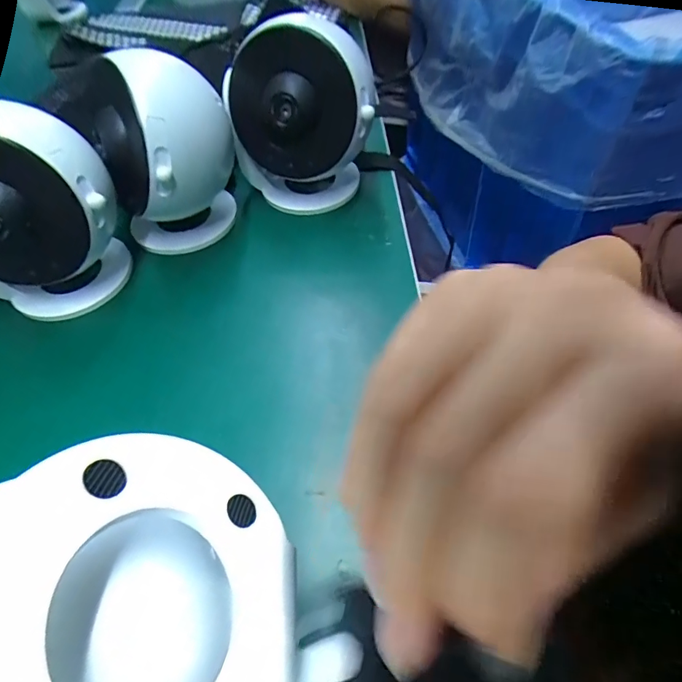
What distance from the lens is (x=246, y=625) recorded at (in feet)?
0.389

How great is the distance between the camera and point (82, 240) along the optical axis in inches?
11.03

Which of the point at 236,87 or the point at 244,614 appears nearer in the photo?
the point at 244,614

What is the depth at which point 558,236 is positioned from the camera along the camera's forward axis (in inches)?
14.24

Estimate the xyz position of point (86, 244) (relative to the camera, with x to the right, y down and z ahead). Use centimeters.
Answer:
(-16.1, -6.1, 28.2)

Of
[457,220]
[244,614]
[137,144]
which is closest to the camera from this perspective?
[244,614]

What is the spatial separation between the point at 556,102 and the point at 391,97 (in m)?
0.464

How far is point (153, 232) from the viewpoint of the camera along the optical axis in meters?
0.355

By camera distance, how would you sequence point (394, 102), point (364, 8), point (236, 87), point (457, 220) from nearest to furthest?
point (236, 87) < point (457, 220) < point (364, 8) < point (394, 102)

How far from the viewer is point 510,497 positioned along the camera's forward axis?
0.074 meters

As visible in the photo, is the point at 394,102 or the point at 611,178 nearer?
the point at 611,178

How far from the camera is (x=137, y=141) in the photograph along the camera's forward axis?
0.276 metres

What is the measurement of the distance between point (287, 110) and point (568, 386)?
0.290 m

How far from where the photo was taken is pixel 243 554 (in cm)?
12.8

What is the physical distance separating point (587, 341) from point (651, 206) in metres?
0.295

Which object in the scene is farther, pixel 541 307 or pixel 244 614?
pixel 244 614

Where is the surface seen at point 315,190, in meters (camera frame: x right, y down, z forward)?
(-0.022, -0.127, 0.377)

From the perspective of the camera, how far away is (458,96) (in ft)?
1.453

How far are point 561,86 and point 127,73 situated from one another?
27.2cm

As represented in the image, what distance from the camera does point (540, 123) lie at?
12.46 inches

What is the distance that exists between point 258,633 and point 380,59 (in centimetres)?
72.3

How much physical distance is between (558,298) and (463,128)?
0.385m

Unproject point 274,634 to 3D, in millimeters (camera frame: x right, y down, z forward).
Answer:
(-18, 79, 120)
